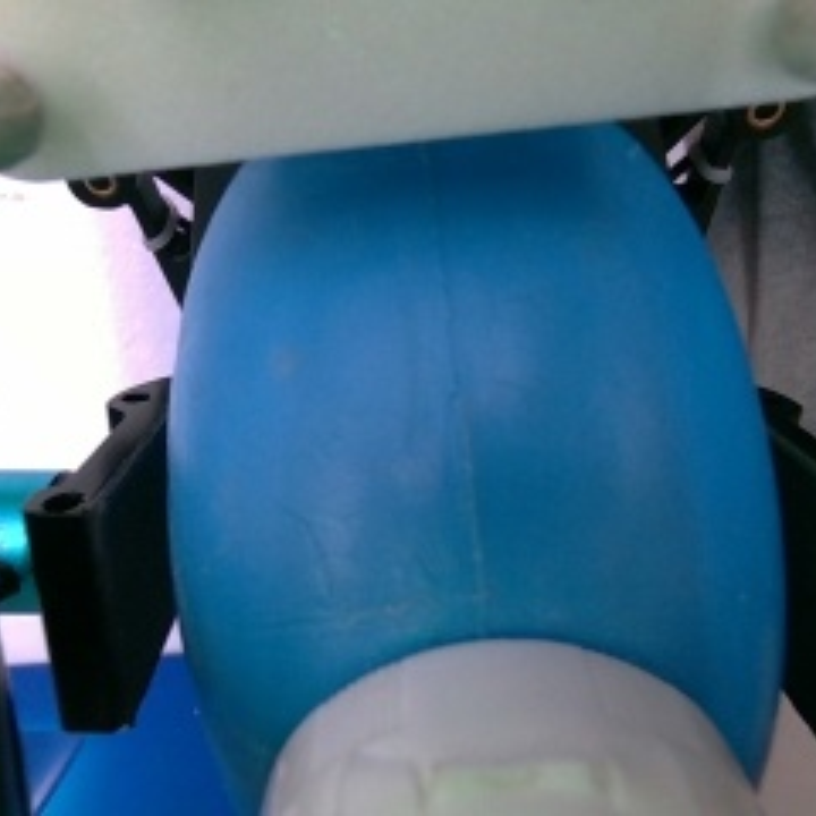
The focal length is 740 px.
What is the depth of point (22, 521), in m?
0.085
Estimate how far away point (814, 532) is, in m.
0.087
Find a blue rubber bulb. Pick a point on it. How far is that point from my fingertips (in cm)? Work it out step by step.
Where the fingertips would meet: pixel (440, 457), depth ≈ 11.4 cm
Blue rubber bulb: pixel (470, 460), depth ≈ 6.8 cm
Forward = object depth - fingertip depth = 6.8 - 11.4 = -4.6 cm
Right of the fingertips ≈ -0.1 cm
Down from the fingertips ≈ -0.3 cm
Distance = √(forward² + right² + down²) = √((-4.6)² + (-0.1)² + (-0.3)²) = 4.6 cm
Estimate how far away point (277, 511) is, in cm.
6.9
